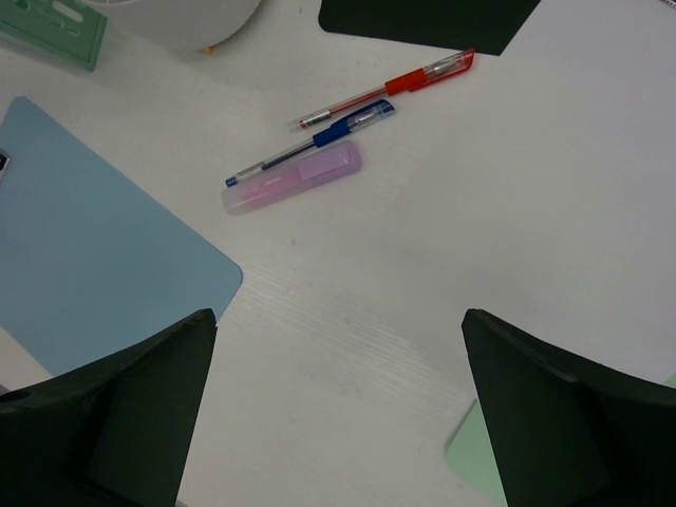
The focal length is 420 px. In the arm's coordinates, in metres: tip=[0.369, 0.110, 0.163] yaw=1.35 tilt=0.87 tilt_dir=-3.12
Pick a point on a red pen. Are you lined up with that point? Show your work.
Red pen: pixel (456, 63)
Spot straight below the gripper: (402, 284)
Offset right in the picture ~ 0.041 m
Offset up in the picture ~ 0.158 m
Picture right, in the arm's axes = (cos(yaw), sin(yaw)) = (cos(1.35), sin(1.35)) = (0.219, 0.976)
Picture up, in the arm's axes = (-sin(yaw), cos(yaw)) = (-0.976, 0.219)
Move = offset right * picture right + offset up * picture up = 0.041 * (0.219, 0.976) + 0.158 * (-0.976, 0.219) = (-0.145, 0.075) m
New position = tip + move = (0.369, 0.110) + (-0.145, 0.075) = (0.224, 0.185) m
Distance to move = sqrt((-0.145)**2 + 0.075**2) = 0.163 m
Lined up (within 0.02 m)? 0.163 >= 0.02, so no
